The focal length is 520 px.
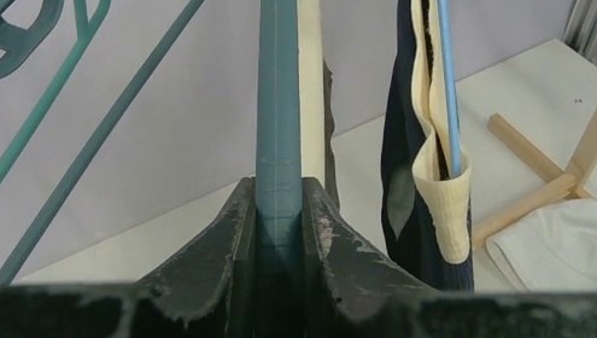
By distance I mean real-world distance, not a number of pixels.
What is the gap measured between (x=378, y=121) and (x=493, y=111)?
0.165 meters

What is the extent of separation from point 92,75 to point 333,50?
11.07 inches

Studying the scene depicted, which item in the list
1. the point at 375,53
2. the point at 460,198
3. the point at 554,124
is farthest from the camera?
the point at 554,124

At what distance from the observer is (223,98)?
60.2cm

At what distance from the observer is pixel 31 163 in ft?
1.780

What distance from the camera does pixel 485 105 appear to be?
753 mm

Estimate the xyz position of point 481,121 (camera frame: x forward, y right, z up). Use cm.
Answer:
(73.7, 25.8, 6.8)

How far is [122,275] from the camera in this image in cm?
64.1

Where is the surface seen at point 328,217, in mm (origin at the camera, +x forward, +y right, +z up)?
(110, 6, -10)

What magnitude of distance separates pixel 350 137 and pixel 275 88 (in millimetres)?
609

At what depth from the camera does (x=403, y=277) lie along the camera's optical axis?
0.081 metres

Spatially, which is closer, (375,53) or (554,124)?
(375,53)

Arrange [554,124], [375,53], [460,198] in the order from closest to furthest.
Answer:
[460,198], [375,53], [554,124]

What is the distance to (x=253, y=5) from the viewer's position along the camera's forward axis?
532 mm

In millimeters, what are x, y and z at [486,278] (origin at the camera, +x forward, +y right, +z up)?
(601, 211, -121)

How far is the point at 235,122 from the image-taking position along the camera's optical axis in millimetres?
639

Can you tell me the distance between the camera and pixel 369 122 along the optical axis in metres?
0.754

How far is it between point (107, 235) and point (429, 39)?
562 mm

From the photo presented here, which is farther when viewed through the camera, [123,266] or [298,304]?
[123,266]

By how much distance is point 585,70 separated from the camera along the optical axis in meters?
0.778

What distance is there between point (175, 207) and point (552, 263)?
17.95 inches

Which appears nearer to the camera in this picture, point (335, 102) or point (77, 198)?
point (77, 198)

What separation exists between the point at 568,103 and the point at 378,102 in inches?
10.76
